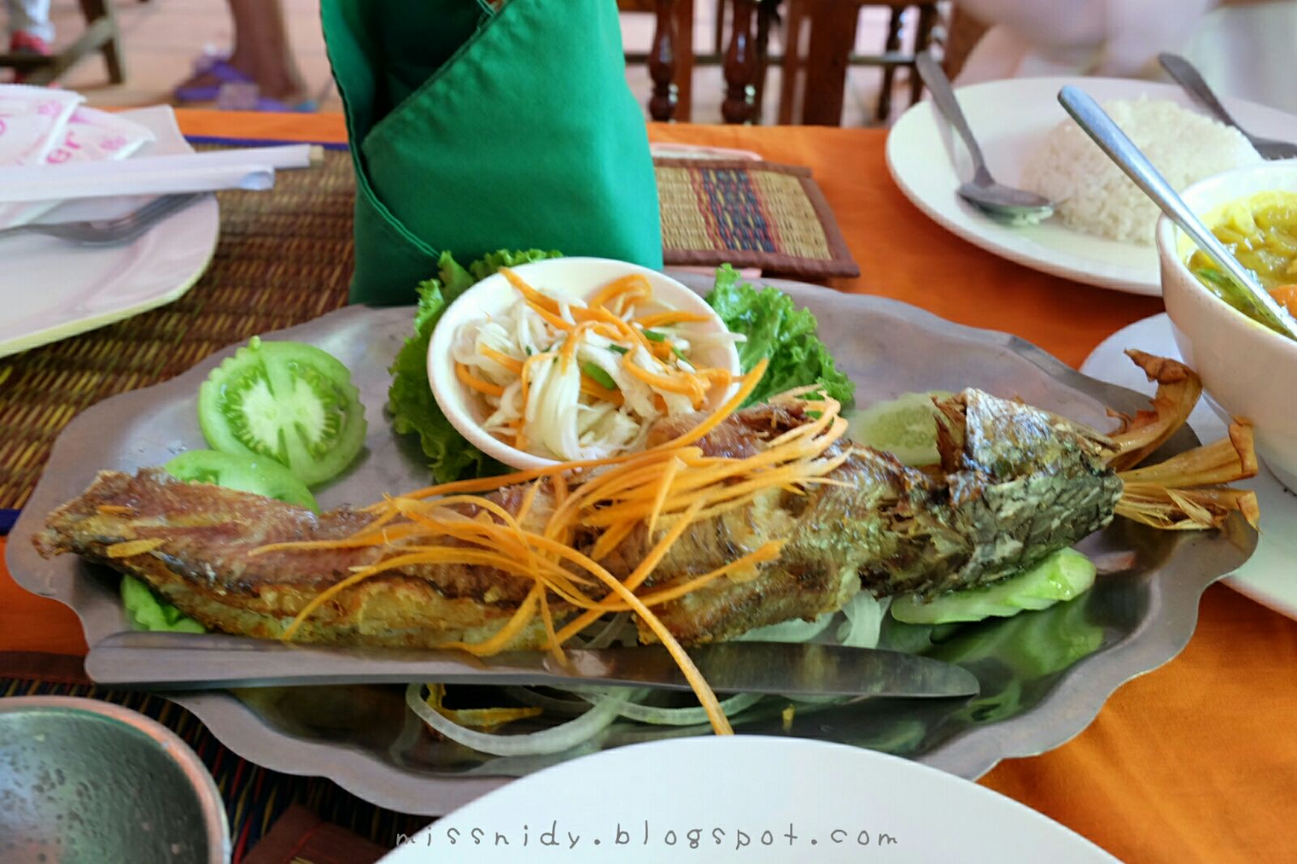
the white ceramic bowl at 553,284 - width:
0.09m.
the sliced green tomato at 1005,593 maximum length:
0.06m.
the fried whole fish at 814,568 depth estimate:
0.27m.
